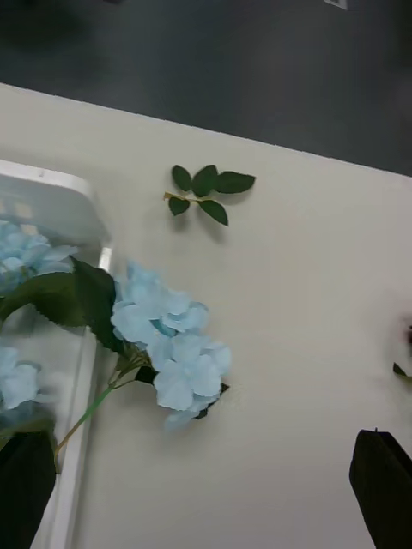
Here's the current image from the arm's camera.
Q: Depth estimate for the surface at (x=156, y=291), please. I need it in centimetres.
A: Roughly 30.2 centimetres.
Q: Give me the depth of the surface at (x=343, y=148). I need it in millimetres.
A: Somewhere near 1663 millimetres.
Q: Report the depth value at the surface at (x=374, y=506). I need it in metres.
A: Estimated at 0.090 metres.
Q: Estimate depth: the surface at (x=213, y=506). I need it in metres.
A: Roughly 0.357 metres.
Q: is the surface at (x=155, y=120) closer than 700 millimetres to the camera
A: yes
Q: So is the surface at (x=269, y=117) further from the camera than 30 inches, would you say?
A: yes
